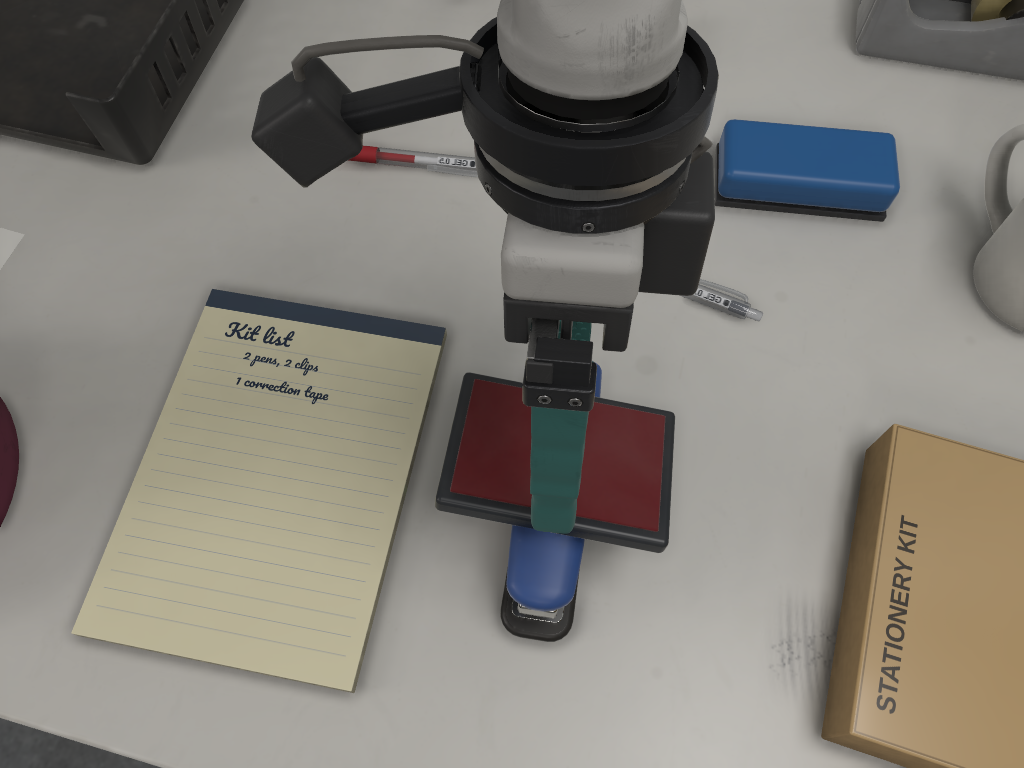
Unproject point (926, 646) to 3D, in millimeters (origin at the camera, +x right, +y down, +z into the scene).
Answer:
(194, 123, 390)

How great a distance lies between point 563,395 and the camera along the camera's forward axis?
0.25 m

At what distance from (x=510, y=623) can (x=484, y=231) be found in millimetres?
251

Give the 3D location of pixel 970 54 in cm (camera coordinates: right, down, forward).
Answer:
(32.3, -23.2, 58.6)

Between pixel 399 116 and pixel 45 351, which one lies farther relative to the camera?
pixel 45 351

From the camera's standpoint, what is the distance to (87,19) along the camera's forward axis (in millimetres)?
622

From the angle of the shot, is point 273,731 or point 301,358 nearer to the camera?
point 273,731

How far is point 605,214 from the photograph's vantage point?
0.743ft

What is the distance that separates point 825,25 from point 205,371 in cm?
50.7

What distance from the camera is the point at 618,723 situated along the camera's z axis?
1.354 ft

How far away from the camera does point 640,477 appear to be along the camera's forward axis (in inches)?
15.64

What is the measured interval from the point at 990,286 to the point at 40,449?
1.864ft

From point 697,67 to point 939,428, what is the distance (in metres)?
0.33

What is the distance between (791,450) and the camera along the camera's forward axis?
47.5 centimetres

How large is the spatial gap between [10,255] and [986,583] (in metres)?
0.59

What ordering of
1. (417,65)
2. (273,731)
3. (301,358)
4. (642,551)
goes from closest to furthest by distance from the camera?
(273,731) → (642,551) → (301,358) → (417,65)

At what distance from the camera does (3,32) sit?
2.022 feet

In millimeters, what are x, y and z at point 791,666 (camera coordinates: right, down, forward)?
(142, 144, 424)

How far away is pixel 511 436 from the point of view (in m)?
0.40

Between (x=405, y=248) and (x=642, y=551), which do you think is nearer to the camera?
(x=642, y=551)

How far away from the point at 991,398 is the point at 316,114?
43.3cm

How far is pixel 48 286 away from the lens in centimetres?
52.5

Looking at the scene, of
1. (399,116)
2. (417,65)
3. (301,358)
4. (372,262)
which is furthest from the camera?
(417,65)
